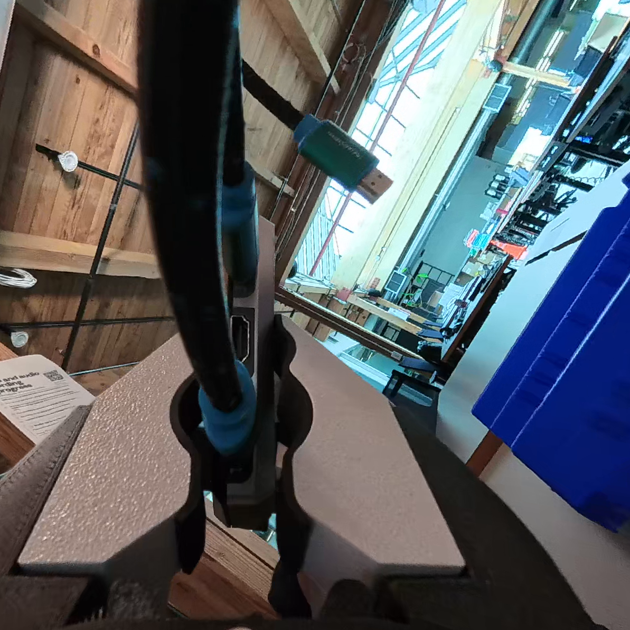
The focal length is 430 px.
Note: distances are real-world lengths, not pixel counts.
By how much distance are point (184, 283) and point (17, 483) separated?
0.048 meters

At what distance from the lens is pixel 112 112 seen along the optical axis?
2.938 m

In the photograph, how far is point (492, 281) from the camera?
2.897m

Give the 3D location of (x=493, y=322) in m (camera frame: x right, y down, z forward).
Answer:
(0.589, 0.049, 1.619)

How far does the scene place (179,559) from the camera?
67 millimetres

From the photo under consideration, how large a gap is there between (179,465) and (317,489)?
1.00 inches

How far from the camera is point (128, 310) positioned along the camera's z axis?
400.6 cm

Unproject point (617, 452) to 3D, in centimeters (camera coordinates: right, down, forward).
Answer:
(18.4, 9.1, 29.8)

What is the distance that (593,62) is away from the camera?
4.257 metres

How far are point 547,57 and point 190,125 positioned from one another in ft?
23.108

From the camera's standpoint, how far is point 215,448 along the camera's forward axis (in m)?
0.100

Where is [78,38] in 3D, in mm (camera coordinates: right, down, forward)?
(-1280, -1446, 2231)

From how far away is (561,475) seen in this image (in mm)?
299

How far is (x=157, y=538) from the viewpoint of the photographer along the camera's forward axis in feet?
0.199

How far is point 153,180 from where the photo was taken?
0.155 feet
